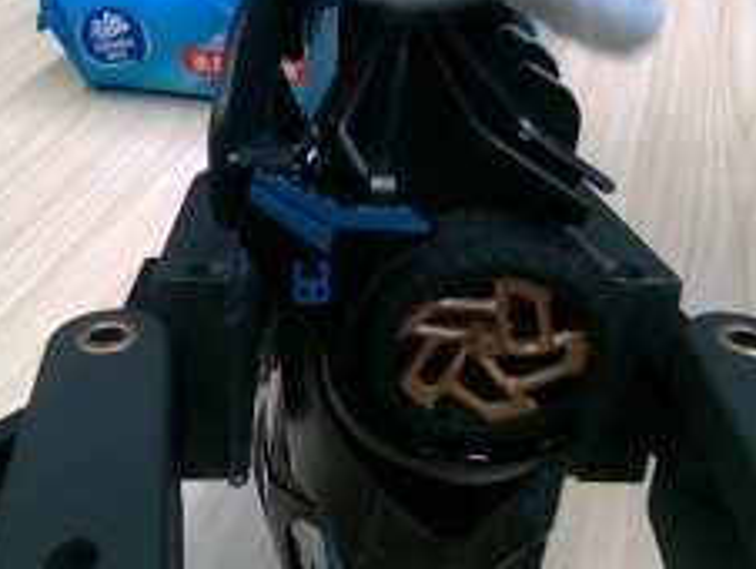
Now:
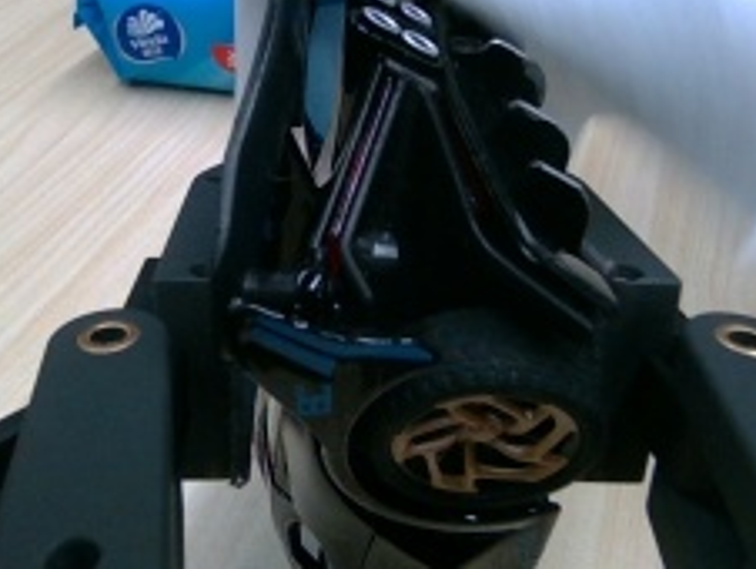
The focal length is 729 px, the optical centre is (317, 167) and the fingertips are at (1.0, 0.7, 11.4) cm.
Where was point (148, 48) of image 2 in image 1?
[113, 51]
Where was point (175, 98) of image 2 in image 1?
[142, 102]
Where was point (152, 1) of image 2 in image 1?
[116, 4]
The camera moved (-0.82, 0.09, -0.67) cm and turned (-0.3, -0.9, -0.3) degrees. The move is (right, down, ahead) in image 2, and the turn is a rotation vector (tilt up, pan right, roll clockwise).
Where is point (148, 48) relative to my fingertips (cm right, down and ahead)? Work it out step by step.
In image 1: (113, 51)
Lens distortion: small
Without the rotation = (113, 51) rotated by (0.3, 0.9, 0.3) degrees = (126, 47)
Disparity in x = 126 - 148 = -22 px
Pixels from centre = 126 - 317 = -191 px
Depth = (focal length * move right - pixels from centre * move ahead) / disparity = (729 * (-0.82) - (-191) * (-0.67)) / (-22) = (-597.78 - 127.97) / (-22) = -725.75 / (-22) = 33.0 cm
Right of the camera = (x - centre x) * depth / focal length = (148 - 317) * 33.0 / 729 = -7.7 cm
Down from the camera = (y - centre y) * depth / focal length = (48 - 167) * 33.0 / 729 = -5.4 cm
From the fingertips = (right, down, depth) - fingertips = (-7.7, -5.4, 33.0) - (1.0, 0.7, 11.4) = (-8.7, -6.1, 21.6) cm
Between the fingers? no
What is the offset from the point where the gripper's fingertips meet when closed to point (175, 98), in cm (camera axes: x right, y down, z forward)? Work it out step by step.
In image 1: (142, 102)
Lens distortion: small
Without the rotation = (142, 102) rotated by (0.3, 0.9, 0.3) degrees = (154, 98)
Disparity in x = 154 - 175 = -21 px
Pixels from centre = 154 - 317 = -163 px
Depth = (focal length * move right - pixels from centre * move ahead) / disparity = (729 * (-0.82) - (-163) * (-0.67)) / (-21) = (-597.78 - 109.21) / (-21) = -706.99 / (-21) = 33.7 cm
Right of the camera = (x - centre x) * depth / focal length = (175 - 317) * 33.7 / 729 = -6.6 cm
Down from the camera = (y - centre y) * depth / focal length = (98 - 167) * 33.7 / 729 = -3.2 cm
From the fingertips = (right, down, depth) - fingertips = (-6.6, -3.2, 33.7) - (1.0, 0.7, 11.4) = (-7.6, -3.9, 22.3) cm
Between the fingers? no
